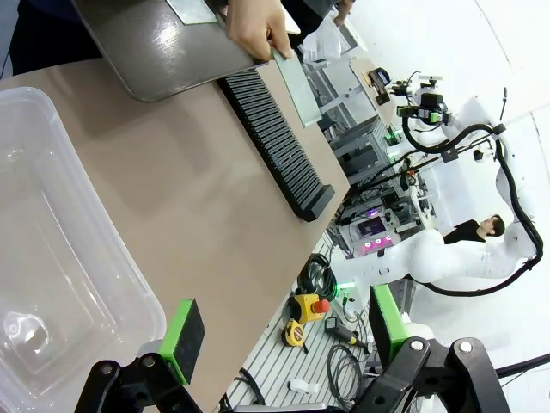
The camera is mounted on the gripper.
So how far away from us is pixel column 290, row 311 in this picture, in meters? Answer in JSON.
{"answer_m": 0.848}
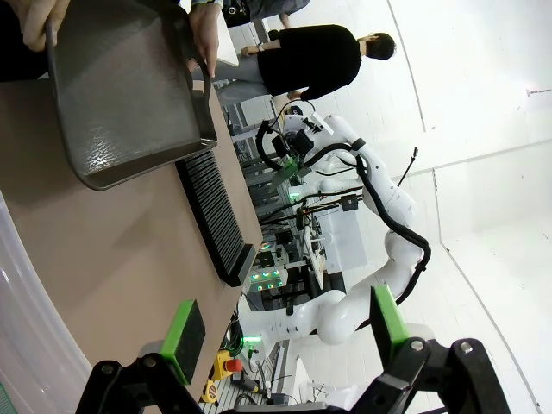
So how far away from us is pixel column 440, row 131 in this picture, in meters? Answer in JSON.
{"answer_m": 3.725}
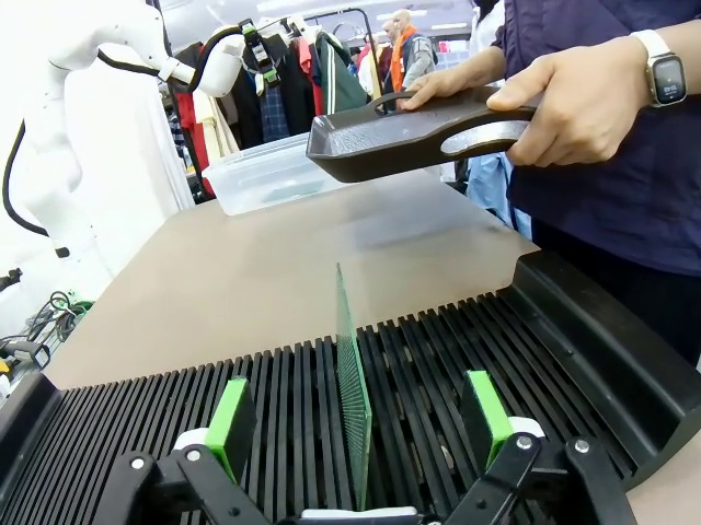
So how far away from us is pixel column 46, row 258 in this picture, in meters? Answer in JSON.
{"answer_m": 1.445}
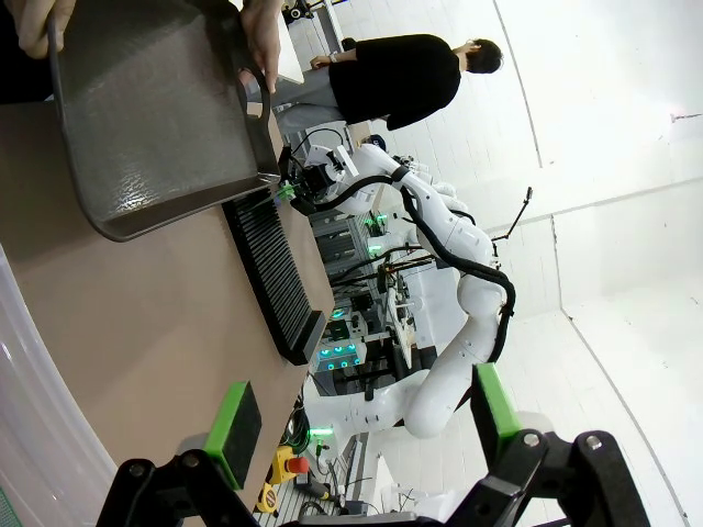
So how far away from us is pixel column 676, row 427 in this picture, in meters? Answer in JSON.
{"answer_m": 2.206}
